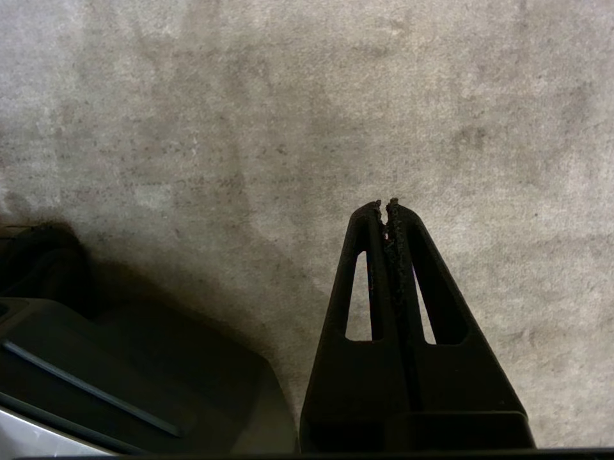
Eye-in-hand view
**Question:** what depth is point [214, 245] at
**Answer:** 46.2 cm.

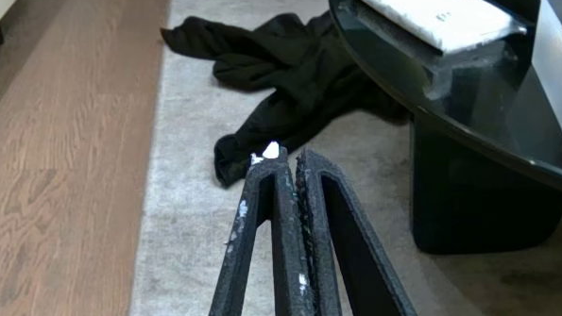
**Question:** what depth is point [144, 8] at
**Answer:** 189.6 cm.

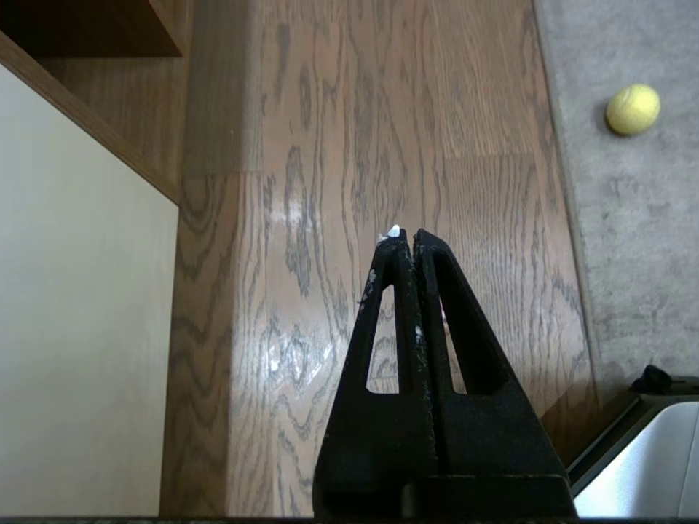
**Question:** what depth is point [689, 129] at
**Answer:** 65.4 cm.

